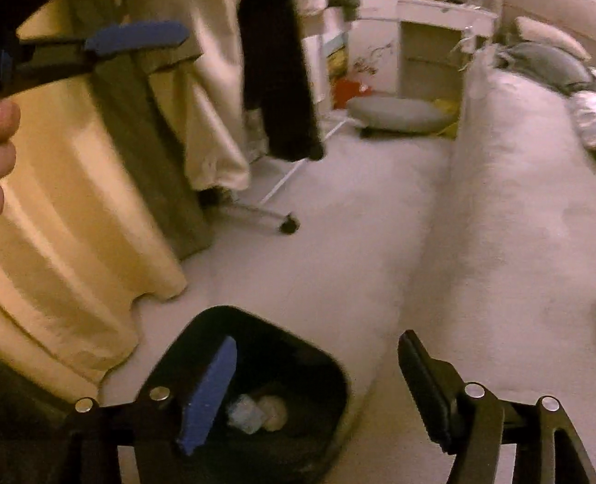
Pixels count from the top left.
Measured from the camera, the spot at pixel (205,160) is 0.493 meters away.
The distance between the camera and the spot at pixel (287,59) comes out to 0.420 meters.
The distance separating the spot at pixel (532,381) and the spot at pixel (514,376) is roughly 0.013 meters.
Between the spot at pixel (165,197) and the spot at pixel (532,381), the nearer to the camera turns out to be the spot at pixel (532,381).
Going straight from the spot at pixel (205,160) to the spot at pixel (287,59) covers 0.235 meters.
Weighing the spot at pixel (440,38) against the spot at pixel (138,86) for camera distance, the nearer is the spot at pixel (138,86).
The spot at pixel (514,376) sits 0.111 meters from the camera.
The distance of the spot at pixel (138,86) from the spot at pixel (165,197) is about 0.287 meters.
